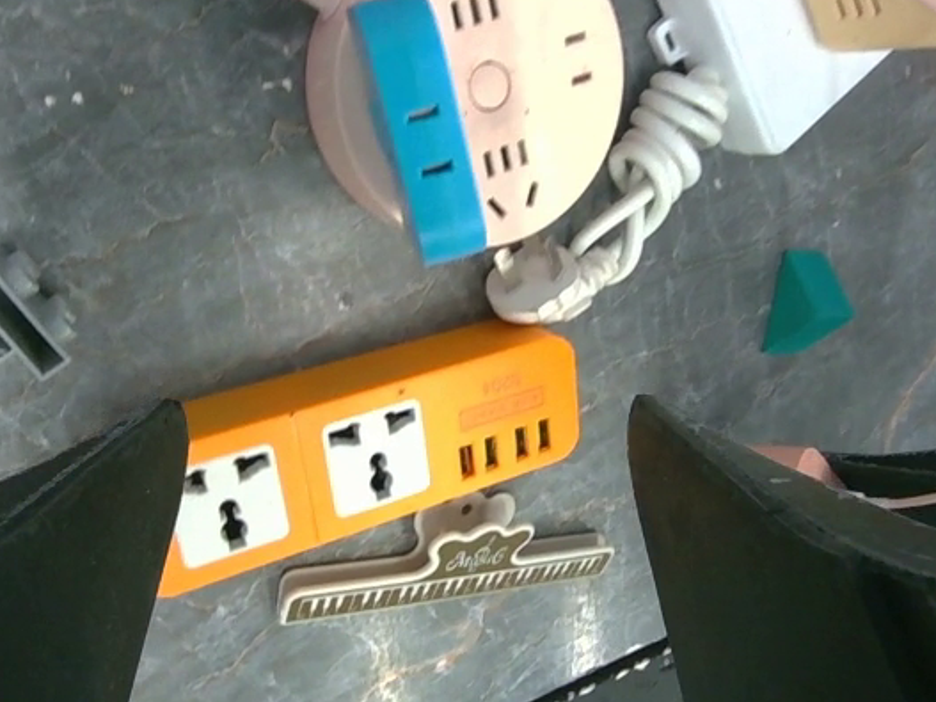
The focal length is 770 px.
For the fingers to line up with the white adapter at pixel <732, 29>, the hand should shift 11 cm right.
Projected onto the approach axis, the distance from the fingertips to the white adapter at pixel <732, 29> comes to 16 cm.
